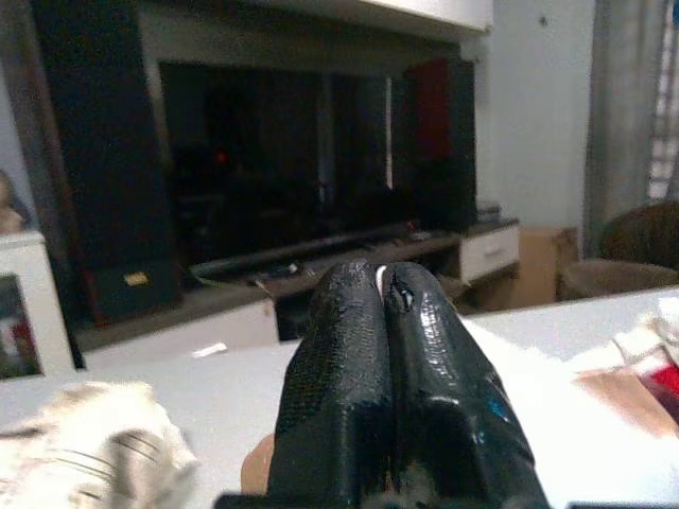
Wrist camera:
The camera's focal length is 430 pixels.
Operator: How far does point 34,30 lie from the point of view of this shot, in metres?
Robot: 0.934 m from the camera.
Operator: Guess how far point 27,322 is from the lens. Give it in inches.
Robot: Roughly 39.2 in.
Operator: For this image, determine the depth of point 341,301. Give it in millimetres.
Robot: 75 mm.
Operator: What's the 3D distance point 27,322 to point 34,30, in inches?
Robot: approx 25.8 in
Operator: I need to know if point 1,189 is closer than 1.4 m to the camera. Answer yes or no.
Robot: Yes.
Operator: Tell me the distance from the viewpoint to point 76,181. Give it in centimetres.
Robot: The depth is 100.3 cm.
